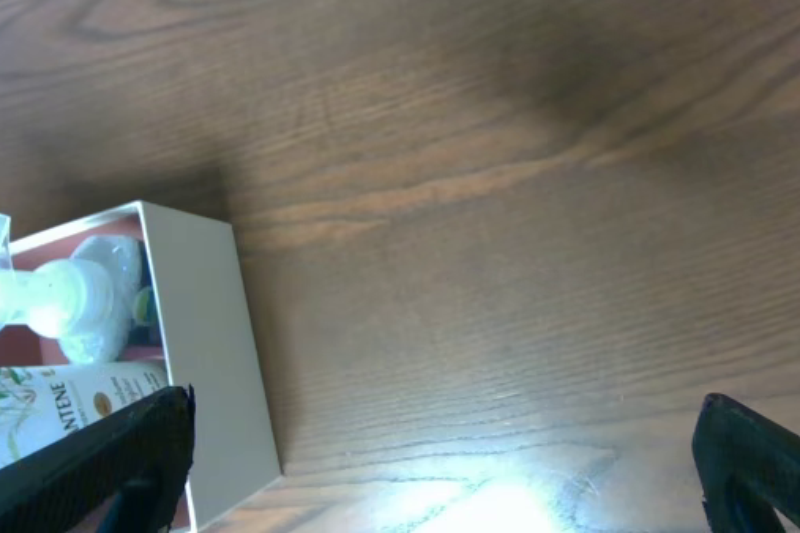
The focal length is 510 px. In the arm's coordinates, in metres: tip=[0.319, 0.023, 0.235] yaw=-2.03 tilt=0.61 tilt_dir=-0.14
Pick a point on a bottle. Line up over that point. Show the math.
Bottle: pixel (70, 298)
Spot straight below the gripper: (524, 356)
Gap right in the picture: about -0.221 m
Gap up in the picture: about 0.031 m
Picture right, in the arm's axes = (cos(yaw), sin(yaw)) = (cos(-2.03), sin(-2.03)) = (-0.443, -0.896)
Picture up, in the arm's axes = (-sin(yaw), cos(yaw)) = (0.896, -0.443)
Move = gap right * picture right + gap up * picture up = -0.221 * (-0.443, -0.896) + 0.031 * (0.896, -0.443) = (0.126, 0.184) m
Target = tip + move = (0.319, 0.023) + (0.126, 0.184) = (0.445, 0.207) m
Length of the move = sqrt(0.126^2 + 0.184^2) = 0.223 m
Lined up before the move (within 0.02 m)? 0.223 >= 0.02, so no
